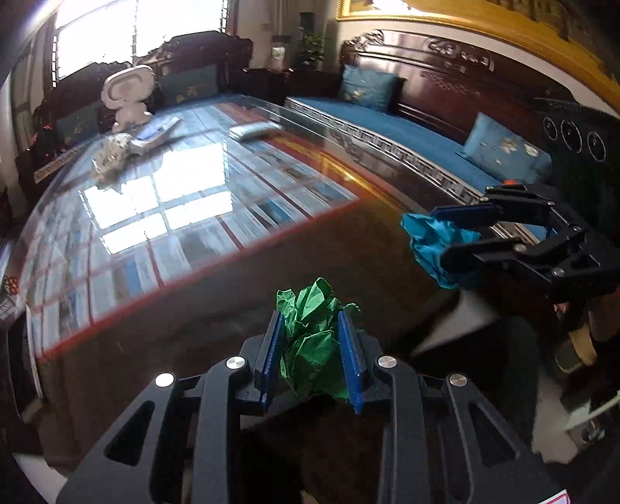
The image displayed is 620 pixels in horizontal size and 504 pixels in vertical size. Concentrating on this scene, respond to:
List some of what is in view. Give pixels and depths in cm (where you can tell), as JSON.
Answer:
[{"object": "paper wad", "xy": [315, 341], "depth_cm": 11.5}, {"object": "figurine", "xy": [126, 97]}]

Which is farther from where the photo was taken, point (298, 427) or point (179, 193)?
point (179, 193)

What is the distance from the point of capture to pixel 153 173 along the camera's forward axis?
399 millimetres

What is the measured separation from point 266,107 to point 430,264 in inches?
38.78

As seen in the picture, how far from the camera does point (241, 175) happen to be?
398 millimetres

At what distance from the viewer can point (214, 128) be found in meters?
0.613

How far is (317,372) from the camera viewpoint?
109 millimetres

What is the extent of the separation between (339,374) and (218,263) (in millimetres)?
192

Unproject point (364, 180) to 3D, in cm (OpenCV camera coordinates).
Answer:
(10.0, -14.5, 41.9)

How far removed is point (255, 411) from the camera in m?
0.065

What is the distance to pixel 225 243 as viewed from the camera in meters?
0.276

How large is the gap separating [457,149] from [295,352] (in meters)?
1.345

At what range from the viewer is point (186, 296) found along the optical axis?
219mm

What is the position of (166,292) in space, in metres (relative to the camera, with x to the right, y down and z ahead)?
(-0.153, 0.035, 0.217)

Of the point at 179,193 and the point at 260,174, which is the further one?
the point at 260,174

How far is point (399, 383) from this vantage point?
66 millimetres

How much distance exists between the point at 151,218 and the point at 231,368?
0.324 m

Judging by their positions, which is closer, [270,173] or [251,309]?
[251,309]
